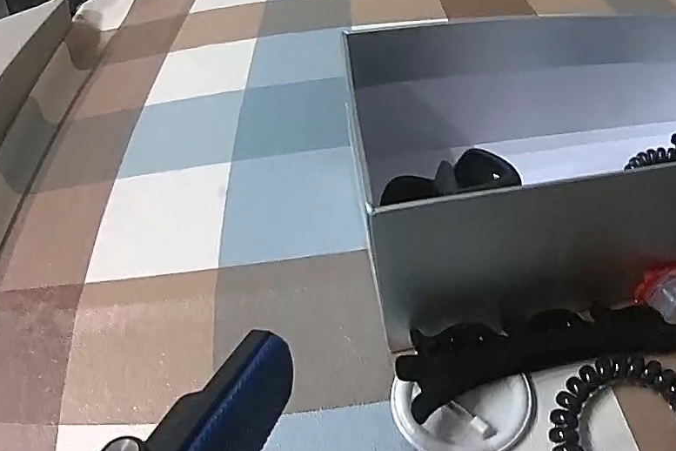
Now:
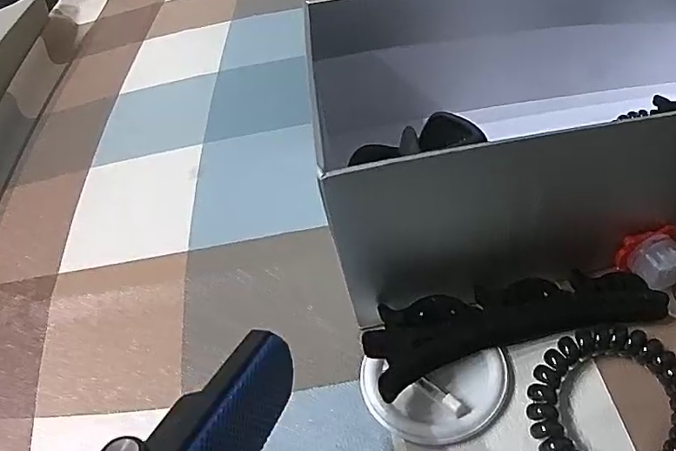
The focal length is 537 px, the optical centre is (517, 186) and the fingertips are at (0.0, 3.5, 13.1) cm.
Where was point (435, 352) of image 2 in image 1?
[463, 377]
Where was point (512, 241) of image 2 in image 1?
[540, 274]
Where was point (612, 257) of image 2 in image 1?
[631, 291]
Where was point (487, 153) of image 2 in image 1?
[522, 195]
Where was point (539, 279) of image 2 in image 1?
[563, 310]
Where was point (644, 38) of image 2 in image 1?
[663, 77]
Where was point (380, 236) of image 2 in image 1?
[416, 267]
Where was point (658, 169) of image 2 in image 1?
out of view
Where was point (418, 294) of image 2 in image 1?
[450, 322]
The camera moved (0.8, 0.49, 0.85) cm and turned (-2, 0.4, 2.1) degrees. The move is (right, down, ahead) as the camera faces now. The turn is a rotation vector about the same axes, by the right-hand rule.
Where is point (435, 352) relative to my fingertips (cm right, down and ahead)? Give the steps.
Same point in image 1: (463, 377)
Lens distortion: too large to triangulate
Depth ≈ 14.1 cm
Right of the camera ≈ -2.3 cm
Down from the camera ≈ 4.5 cm
Offset = (right, down, depth) - fingertips = (-2.3, 4.5, 14.1) - (0.0, 3.5, 13.1) = (-2.3, 1.0, 1.0) cm
Between the fingers? maybe
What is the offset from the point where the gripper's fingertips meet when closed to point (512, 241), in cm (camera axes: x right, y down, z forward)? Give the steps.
Same point in image 1: (540, 274)
Lens distortion: small
Without the rotation = (540, 274) rotated by (2, -0.4, -2.1) degrees = (539, 254)
Shift in x = 539 - 512 = 27 px
Pixels from centre = 539 - 517 = 22 px
Depth = (focal length * move right - pixels from centre * move ahead) / shift = (537 * 0.8 - 22 * 0.85) / 27 = (429.6 - 18.7) / 27 = 410.9 / 27 = 15.2 cm
Right of the camera = (x - centre x) * depth / focal length = (512 - 517) * 15.2 / 537 = -0.1 cm
Down from the camera = (y - centre y) * depth / focal length = (241 - 186) * 15.2 / 537 = 1.6 cm
Offset = (right, down, depth) - fingertips = (-0.1, 1.6, 15.2) - (0.0, 3.5, 13.1) = (-0.1, -1.9, 2.1) cm
Between the fingers? no
